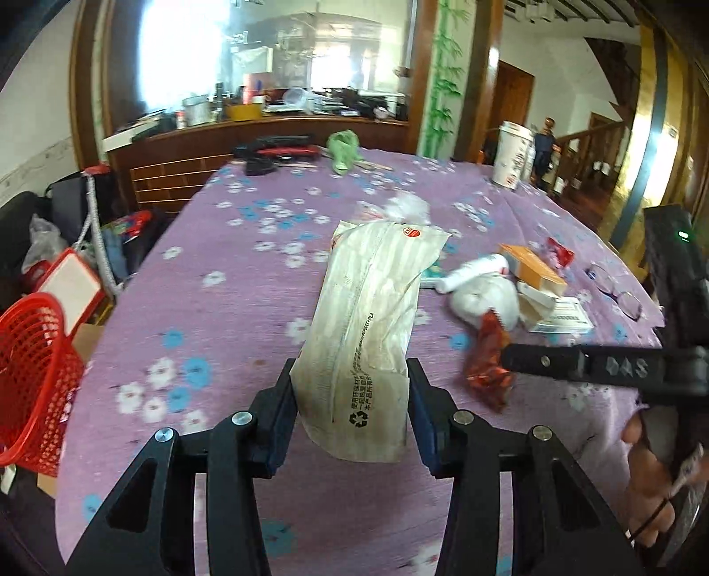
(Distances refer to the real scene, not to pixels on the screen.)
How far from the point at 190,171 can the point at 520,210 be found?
1.01 metres

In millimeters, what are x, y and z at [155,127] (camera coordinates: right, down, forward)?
(-726, -616, 654)

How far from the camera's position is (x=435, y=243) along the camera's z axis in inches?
5.02

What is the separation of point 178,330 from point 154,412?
0.08m

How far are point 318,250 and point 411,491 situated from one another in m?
0.25

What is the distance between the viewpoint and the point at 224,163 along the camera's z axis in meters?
0.76

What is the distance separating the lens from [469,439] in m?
0.06

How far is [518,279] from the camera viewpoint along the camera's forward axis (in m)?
0.29

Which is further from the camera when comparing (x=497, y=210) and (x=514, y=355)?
(x=497, y=210)

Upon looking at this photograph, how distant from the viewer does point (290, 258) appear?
0.28 meters

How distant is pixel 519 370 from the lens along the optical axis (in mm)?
146

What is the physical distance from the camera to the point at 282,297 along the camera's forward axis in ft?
0.79

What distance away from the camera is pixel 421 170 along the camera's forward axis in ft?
1.99

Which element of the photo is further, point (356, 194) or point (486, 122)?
point (486, 122)

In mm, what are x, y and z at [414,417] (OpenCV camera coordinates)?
(22, 44, 90)

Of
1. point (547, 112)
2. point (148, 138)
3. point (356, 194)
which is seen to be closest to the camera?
point (356, 194)

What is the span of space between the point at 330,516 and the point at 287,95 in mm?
982
